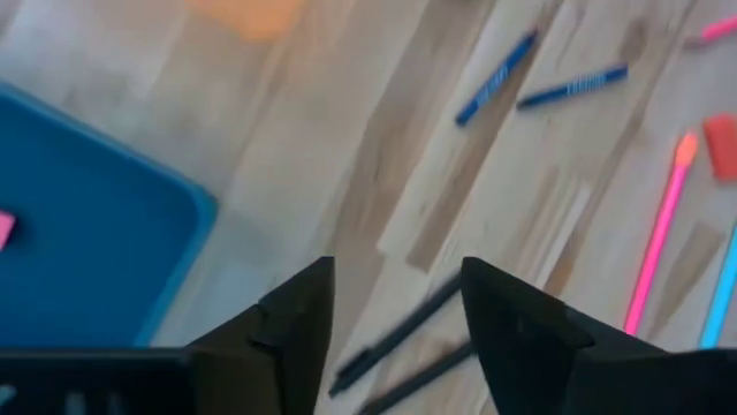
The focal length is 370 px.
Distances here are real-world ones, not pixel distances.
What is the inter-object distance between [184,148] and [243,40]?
0.081 meters

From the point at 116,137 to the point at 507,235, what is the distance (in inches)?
10.94

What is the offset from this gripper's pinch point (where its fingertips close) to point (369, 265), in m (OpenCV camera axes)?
(-0.012, 0.020, 0.158)

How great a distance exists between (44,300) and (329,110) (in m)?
0.226

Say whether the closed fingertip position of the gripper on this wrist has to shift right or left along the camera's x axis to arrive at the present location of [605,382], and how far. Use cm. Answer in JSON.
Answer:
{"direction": "right", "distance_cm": 2.4}

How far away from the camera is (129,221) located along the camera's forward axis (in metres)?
0.244

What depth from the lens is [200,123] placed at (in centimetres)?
24.5

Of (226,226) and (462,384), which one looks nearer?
(226,226)

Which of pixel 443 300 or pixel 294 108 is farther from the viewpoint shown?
pixel 443 300

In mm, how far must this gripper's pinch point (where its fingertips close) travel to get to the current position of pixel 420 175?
166

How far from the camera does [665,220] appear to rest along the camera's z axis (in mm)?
293

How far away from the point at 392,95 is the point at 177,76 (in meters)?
0.142

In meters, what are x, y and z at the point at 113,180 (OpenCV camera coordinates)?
(-0.168, -0.020, 0.241)

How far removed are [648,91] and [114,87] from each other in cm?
38.2

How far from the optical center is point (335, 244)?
263 millimetres

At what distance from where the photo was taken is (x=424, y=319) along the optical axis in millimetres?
275

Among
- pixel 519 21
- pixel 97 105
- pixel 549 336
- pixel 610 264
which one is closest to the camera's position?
pixel 549 336

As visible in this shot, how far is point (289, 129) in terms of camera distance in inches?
9.96

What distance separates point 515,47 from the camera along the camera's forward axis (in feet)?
0.872

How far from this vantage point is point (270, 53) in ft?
0.811

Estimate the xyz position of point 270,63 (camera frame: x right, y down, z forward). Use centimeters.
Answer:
(-6.7, -9.8, 24.8)

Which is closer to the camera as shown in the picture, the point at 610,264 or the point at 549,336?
the point at 549,336

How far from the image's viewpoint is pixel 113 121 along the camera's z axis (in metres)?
0.238

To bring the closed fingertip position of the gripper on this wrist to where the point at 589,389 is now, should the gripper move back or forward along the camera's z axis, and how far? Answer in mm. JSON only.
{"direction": "back", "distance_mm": 53}

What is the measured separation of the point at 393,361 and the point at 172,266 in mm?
170

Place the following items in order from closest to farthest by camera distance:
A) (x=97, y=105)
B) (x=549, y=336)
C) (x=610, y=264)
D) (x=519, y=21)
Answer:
(x=549, y=336) < (x=97, y=105) < (x=519, y=21) < (x=610, y=264)

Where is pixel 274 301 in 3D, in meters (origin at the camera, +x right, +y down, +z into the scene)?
(-0.020, 0.018, 0.076)
